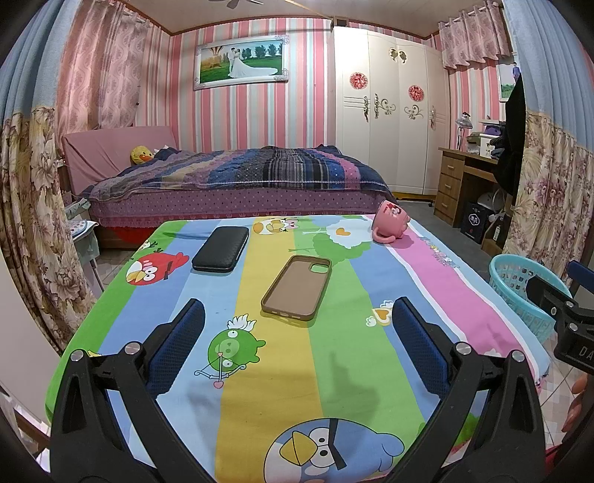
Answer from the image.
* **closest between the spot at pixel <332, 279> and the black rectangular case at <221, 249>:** spot at pixel <332, 279>
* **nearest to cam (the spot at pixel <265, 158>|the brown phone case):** brown phone case
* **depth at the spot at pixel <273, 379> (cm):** 20.3
